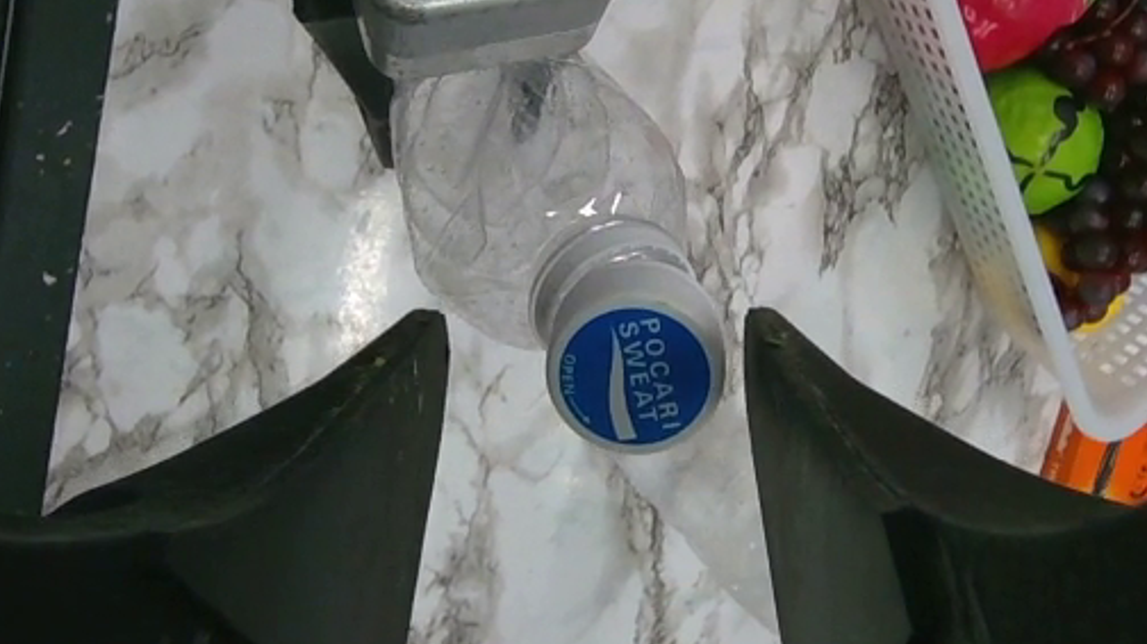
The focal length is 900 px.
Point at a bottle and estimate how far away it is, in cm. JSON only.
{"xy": [540, 180], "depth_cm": 17.2}
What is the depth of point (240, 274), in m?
0.403
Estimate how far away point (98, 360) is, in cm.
38.7
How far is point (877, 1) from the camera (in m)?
0.485
